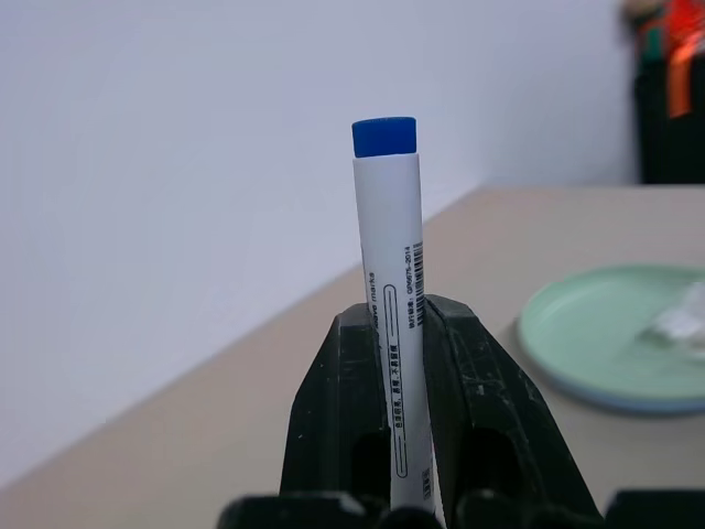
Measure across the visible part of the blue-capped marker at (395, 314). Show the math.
Real size ~ 1.0 cm
Edges: (372, 316), (423, 313)
Size in the image = sqrt((423 - 372)**2 + (316 - 313)**2) = 51 px
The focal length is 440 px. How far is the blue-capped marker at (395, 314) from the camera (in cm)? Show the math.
Depth = focal length * real size / size in the image = 440 * 1.0 / 51 = 8.6 cm
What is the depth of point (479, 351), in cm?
7.3
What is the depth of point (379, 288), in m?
0.09
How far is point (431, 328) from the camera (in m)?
0.08
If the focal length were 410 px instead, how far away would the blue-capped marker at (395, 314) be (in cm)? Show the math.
Depth = focal length * real size / size in the image = 410 * 1.0 / 51 = 8.0 cm
